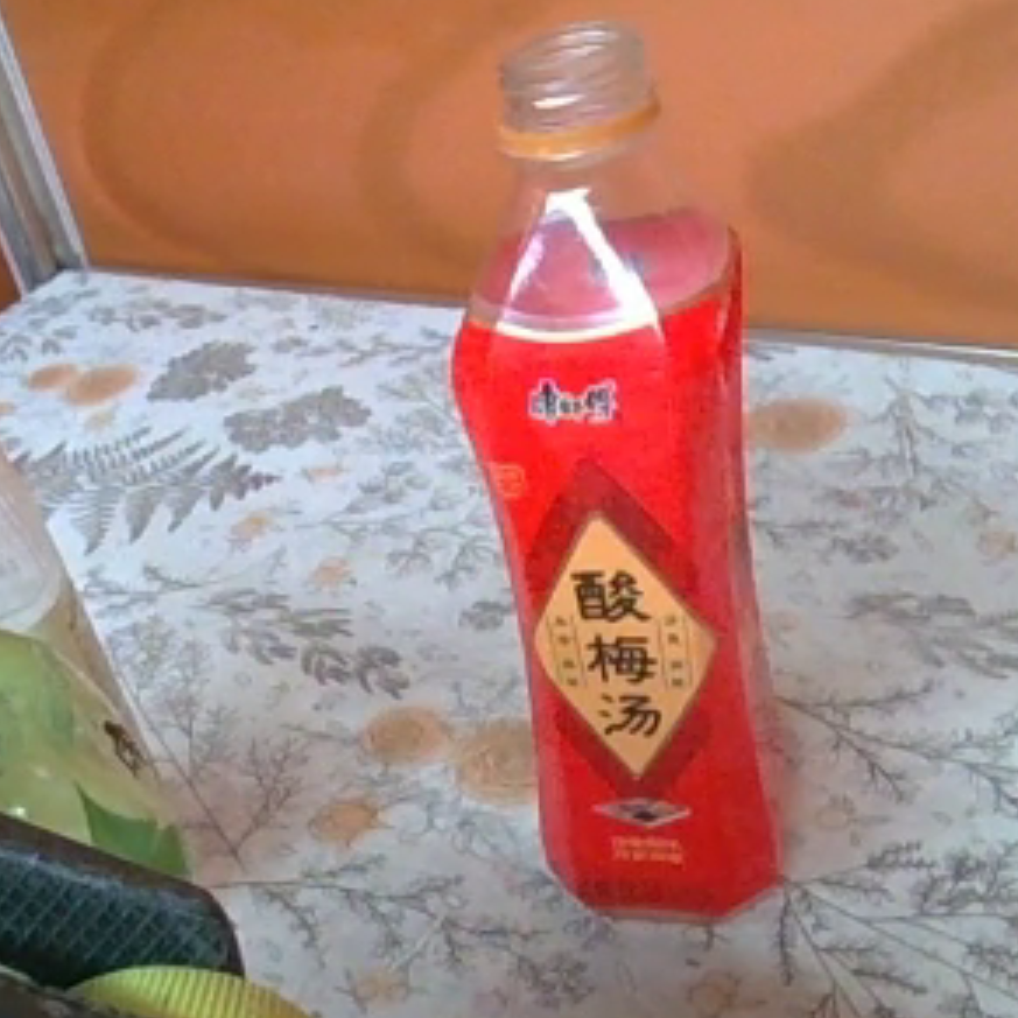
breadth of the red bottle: 2.0 inches
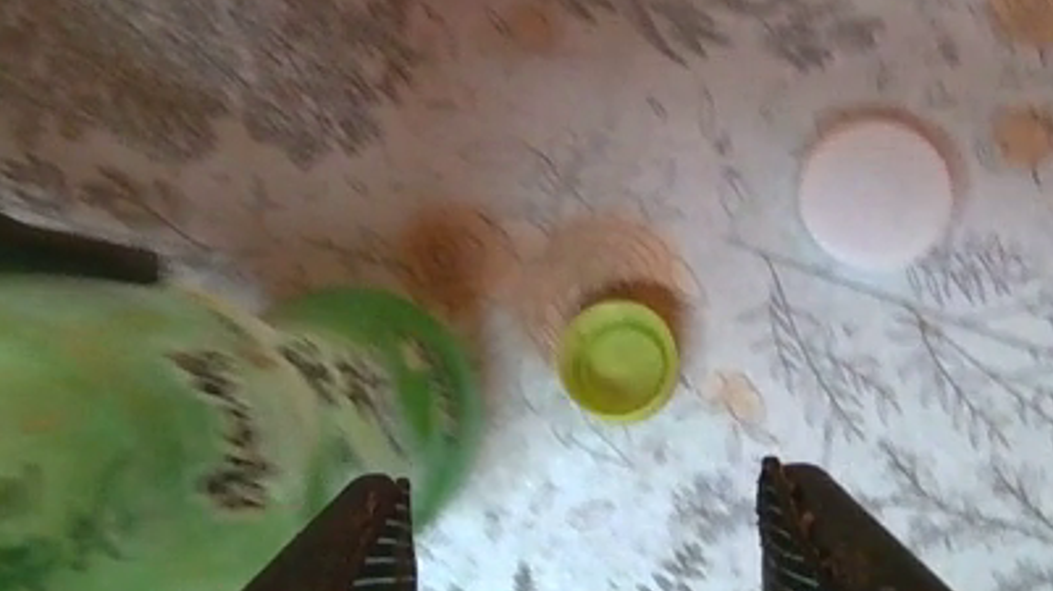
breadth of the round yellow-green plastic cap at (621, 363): 1.2 inches
